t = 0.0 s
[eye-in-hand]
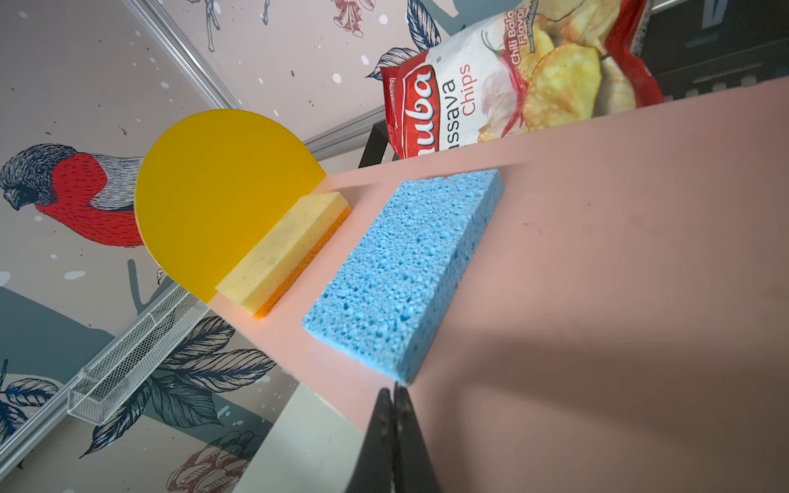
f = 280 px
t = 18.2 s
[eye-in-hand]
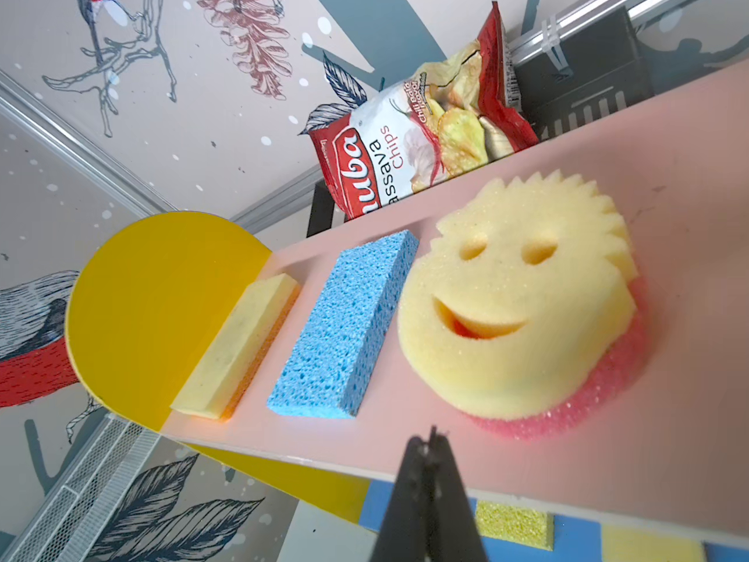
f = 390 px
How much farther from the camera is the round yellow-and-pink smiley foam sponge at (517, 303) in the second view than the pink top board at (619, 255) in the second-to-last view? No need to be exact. 36 millimeters.
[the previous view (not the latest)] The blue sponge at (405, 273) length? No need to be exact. 118 millimeters.
